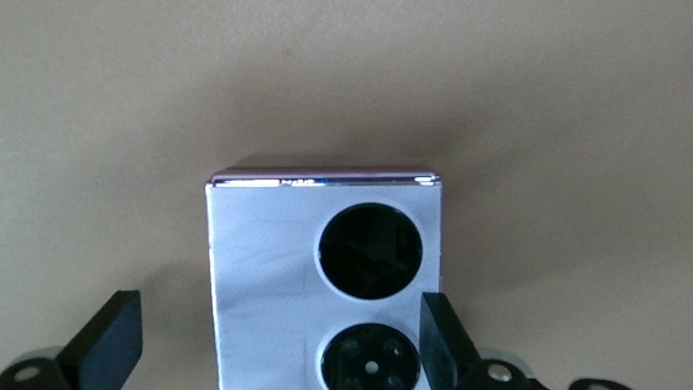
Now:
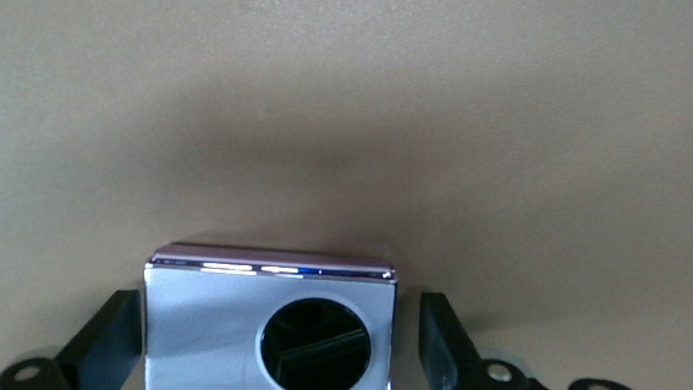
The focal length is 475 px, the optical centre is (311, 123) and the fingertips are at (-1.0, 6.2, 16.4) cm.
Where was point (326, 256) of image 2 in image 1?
[373, 167]
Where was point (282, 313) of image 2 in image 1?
[337, 220]
